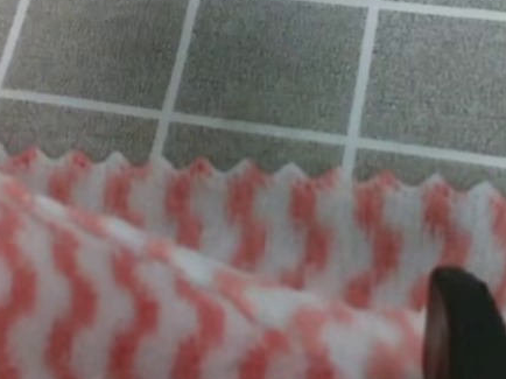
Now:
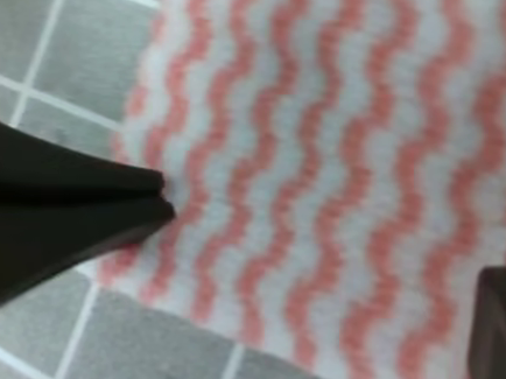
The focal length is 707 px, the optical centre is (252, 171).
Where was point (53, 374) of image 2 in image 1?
out of view
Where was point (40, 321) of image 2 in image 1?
out of view
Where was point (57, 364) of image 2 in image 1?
out of view
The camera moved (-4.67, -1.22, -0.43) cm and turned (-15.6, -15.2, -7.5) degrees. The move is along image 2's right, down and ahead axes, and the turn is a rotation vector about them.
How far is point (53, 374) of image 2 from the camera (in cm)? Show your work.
In image 1: out of view, so can't triangulate
Depth by eye ≈ 19.0 cm
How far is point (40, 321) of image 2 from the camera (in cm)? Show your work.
In image 1: out of view, so can't triangulate
Depth by eye ≈ 19.3 cm
